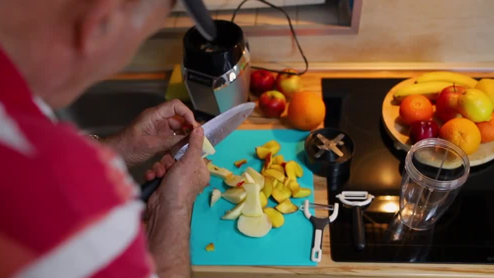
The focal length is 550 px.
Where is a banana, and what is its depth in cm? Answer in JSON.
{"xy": [448, 78], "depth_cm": 119.7}
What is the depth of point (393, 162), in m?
1.120
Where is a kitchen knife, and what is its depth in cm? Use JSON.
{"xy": [211, 133], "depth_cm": 107.3}
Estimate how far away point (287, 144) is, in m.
1.159
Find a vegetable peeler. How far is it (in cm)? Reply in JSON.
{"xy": [318, 225], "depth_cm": 100.9}
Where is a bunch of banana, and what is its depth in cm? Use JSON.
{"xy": [434, 84], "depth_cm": 118.2}
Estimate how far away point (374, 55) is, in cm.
130.7
